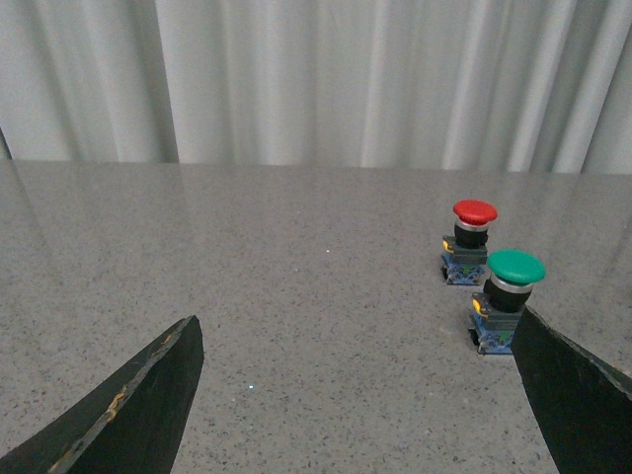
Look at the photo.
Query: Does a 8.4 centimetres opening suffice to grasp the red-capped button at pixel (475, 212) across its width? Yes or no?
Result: Yes.
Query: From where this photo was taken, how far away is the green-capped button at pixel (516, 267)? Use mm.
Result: 271 millimetres.
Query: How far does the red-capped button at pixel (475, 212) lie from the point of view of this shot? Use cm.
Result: 35.1 centimetres.
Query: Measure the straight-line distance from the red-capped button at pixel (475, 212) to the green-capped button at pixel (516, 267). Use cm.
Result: 9.0 centimetres.
